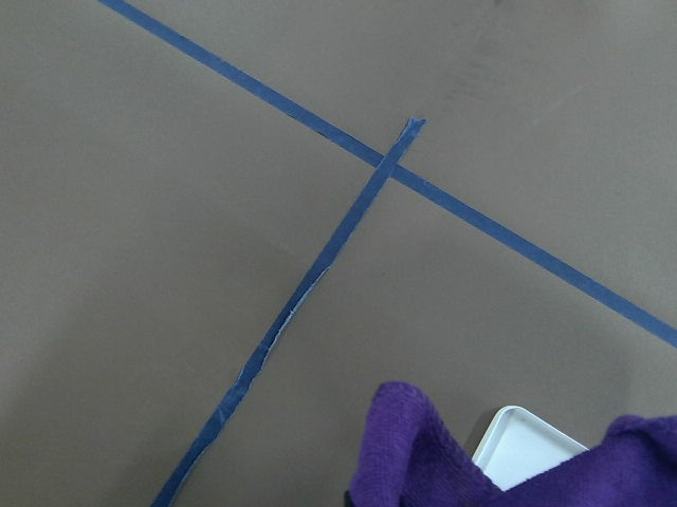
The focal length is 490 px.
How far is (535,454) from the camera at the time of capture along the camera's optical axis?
0.280 metres

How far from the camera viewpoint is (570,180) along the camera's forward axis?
0.321 m

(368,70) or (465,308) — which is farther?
(368,70)

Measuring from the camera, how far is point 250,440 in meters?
0.281

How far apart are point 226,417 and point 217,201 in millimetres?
132

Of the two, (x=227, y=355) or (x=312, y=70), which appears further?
(x=312, y=70)

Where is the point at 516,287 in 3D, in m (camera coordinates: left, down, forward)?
(-0.110, 0.019, 0.304)

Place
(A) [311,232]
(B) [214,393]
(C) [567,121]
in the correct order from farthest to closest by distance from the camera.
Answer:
(C) [567,121]
(A) [311,232]
(B) [214,393]

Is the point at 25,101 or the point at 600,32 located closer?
the point at 25,101

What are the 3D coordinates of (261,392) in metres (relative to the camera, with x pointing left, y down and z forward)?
(0.045, 0.079, 0.287)

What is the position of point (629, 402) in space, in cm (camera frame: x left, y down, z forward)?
(-17.2, 8.7, 29.1)

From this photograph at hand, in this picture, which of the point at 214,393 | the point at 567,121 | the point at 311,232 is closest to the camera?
the point at 214,393

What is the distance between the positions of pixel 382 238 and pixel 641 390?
0.179m

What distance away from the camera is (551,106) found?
0.333 m

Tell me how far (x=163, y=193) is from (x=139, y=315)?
3.05 inches

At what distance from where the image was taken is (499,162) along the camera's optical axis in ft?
1.058

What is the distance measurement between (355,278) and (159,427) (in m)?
0.143

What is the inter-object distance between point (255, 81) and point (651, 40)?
0.280m

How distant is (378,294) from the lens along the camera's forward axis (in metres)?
0.301

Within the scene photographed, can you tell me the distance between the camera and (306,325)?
29.6cm

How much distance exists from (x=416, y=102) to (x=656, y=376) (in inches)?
8.93

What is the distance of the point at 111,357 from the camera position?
0.289 m

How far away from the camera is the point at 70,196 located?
0.311 meters
